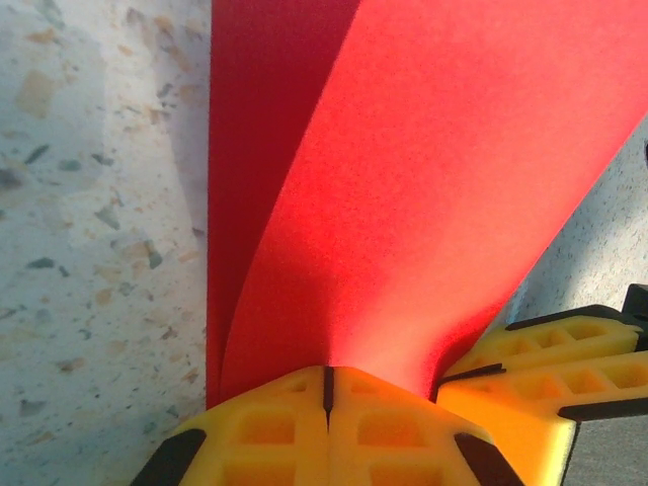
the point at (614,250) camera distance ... 0.221 m.
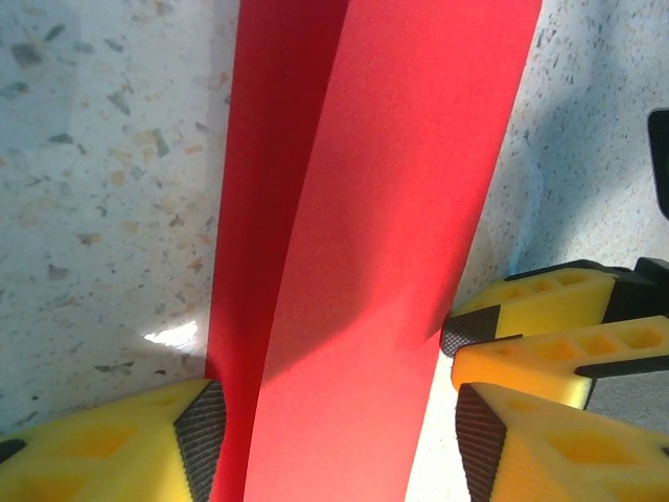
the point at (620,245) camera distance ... 0.282 m.
